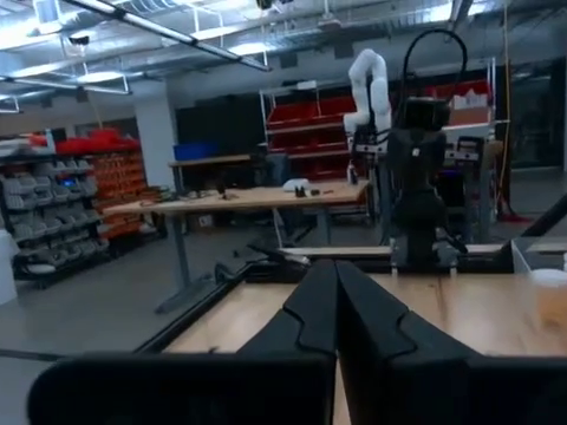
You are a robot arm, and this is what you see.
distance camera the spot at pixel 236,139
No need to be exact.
Close to 494 centimeters.

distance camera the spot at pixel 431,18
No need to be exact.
Close to 459 centimeters.

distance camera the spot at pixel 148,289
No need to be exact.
Close to 328 centimeters.

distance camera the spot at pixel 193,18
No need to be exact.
Close to 458 centimeters.

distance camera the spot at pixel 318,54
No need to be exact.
Close to 497 centimeters.

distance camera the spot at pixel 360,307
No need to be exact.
Close to 8 centimeters.

